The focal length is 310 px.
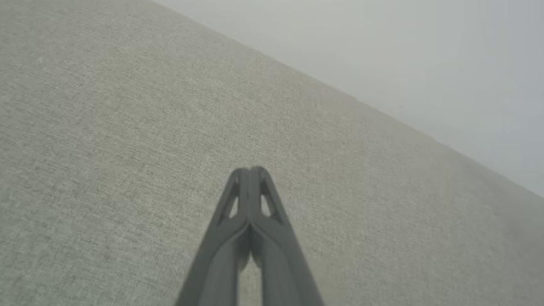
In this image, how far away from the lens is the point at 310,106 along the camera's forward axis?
38.3 centimetres

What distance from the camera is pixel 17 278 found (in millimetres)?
143

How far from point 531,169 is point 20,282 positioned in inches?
38.53

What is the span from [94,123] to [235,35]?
48.7cm

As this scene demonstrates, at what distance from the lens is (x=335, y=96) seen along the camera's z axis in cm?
45.2

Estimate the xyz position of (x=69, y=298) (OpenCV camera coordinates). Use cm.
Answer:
(-10.1, 7.3, 14.7)

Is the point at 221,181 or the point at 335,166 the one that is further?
the point at 335,166

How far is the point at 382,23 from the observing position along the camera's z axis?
0.59 meters

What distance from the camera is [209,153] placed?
9.69 inches

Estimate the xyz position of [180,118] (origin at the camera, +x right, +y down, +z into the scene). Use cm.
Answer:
(-7.8, -3.0, 26.0)

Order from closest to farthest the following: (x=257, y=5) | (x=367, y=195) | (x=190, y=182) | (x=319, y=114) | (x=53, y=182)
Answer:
(x=53, y=182), (x=190, y=182), (x=367, y=195), (x=319, y=114), (x=257, y=5)

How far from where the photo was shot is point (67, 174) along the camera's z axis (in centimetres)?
18.4

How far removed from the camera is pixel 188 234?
0.19 m

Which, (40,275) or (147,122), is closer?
(40,275)

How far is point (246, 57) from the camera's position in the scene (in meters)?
0.41

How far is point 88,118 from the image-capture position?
21.8 centimetres

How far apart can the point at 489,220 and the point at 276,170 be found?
11.38 inches

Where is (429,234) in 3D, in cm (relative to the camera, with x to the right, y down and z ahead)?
(15.3, 7.8, 29.7)

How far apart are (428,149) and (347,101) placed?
140 millimetres

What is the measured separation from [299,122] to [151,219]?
19.9 centimetres

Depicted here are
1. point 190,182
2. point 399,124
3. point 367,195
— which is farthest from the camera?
point 399,124

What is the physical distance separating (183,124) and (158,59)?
0.10 meters

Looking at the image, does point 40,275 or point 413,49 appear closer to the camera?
point 40,275
